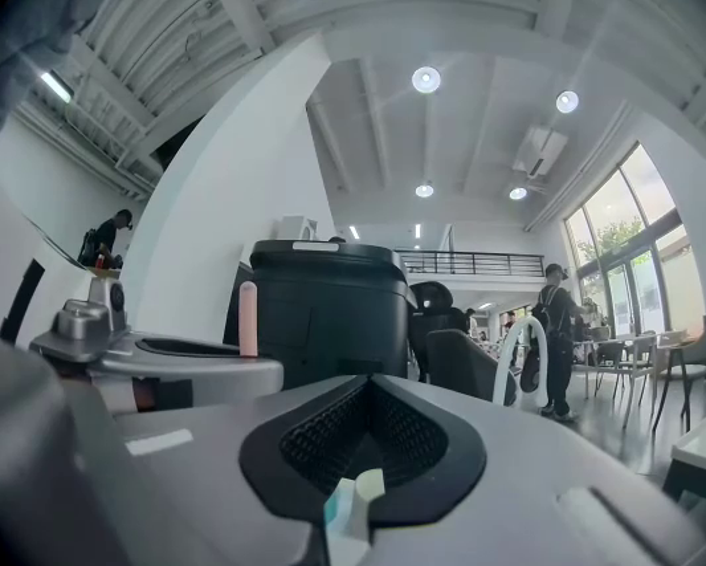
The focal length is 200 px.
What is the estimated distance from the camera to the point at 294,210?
2.460 meters

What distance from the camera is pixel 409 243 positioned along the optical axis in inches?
275.28

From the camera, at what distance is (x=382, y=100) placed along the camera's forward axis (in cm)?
383.5

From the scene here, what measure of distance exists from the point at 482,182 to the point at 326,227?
5267mm

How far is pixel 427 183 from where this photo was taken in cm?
517.7

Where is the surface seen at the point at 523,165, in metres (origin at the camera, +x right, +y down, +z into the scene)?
(4.274, -3.026, 3.562)

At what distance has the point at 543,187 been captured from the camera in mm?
3908

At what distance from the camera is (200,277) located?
432 mm

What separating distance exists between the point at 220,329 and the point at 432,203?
7.136 meters

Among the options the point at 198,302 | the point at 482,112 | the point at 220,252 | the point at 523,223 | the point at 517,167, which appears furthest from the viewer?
the point at 523,223

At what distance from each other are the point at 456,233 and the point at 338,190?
4.429 metres

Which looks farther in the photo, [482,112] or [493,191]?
[493,191]

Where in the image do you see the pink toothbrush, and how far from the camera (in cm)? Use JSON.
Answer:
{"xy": [248, 318], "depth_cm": 12.8}

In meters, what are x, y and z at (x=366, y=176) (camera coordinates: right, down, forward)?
(0.405, -3.612, 6.308)

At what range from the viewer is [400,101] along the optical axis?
3.770 m

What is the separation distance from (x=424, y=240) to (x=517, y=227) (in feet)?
10.674

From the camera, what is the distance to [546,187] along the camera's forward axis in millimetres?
3868

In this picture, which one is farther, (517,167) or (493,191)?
(493,191)
